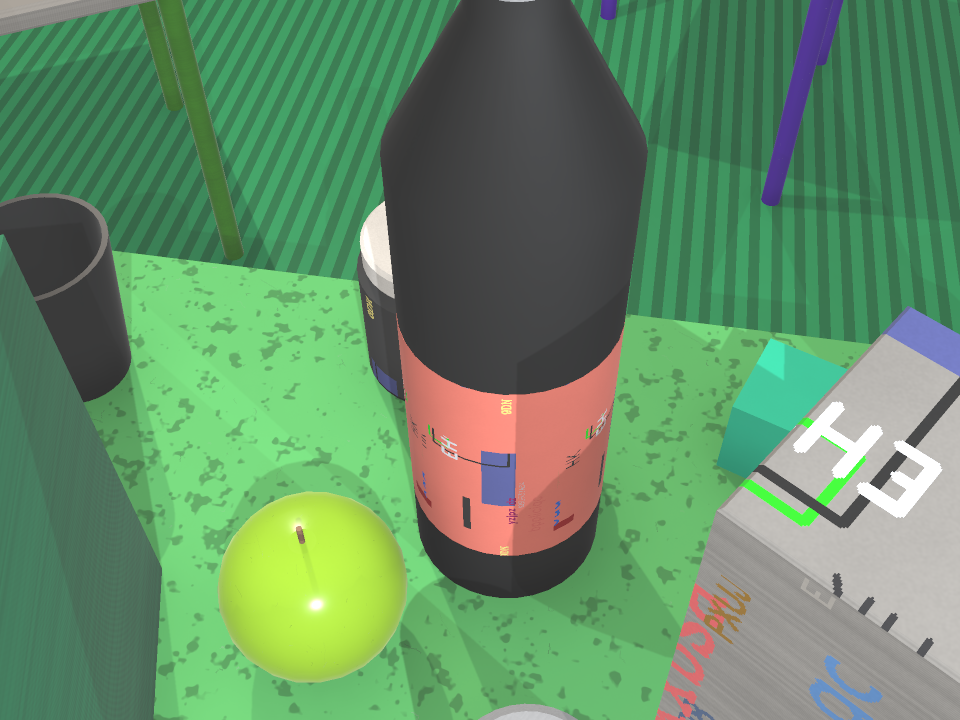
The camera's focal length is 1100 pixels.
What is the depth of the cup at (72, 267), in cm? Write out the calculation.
Actual span ≈ 10.4 cm
Edge pixels: (36, 194), (125, 374)
Span in pixels = √((125 − 36)² + (374 − 194)²) = 201 px
Distance from the camera = focal length × actual span / span in pixels = 1100 × 10.4 / 201 = 56.9 cm
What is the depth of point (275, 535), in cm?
45.1
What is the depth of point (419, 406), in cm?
42.9
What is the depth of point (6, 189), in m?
1.71
